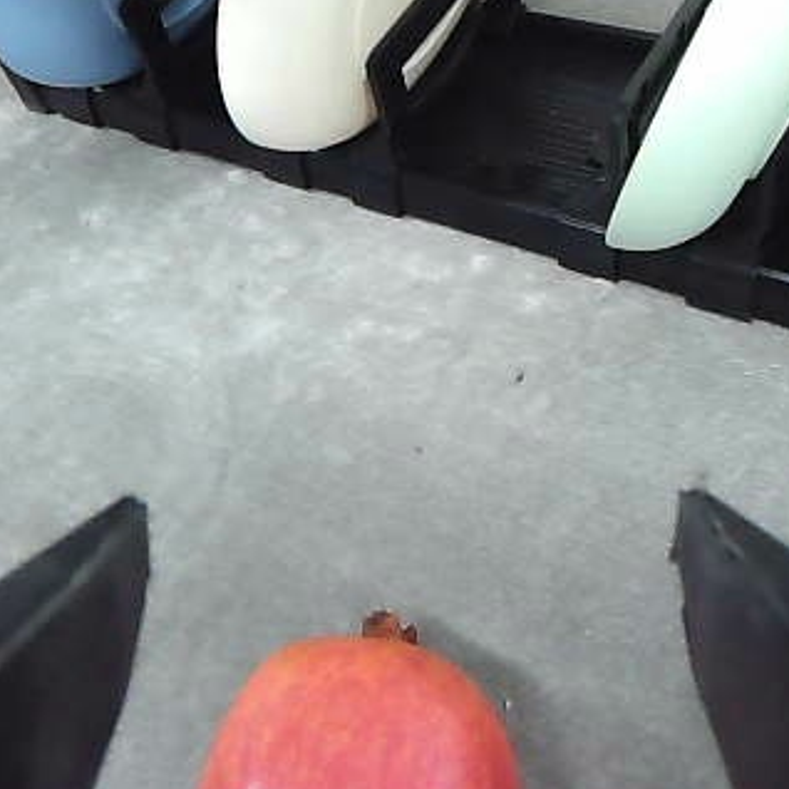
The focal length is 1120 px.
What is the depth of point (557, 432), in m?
0.37
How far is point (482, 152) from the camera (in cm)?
45.0
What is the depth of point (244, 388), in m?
0.41
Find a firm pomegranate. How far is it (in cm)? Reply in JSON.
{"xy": [356, 762], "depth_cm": 24.2}
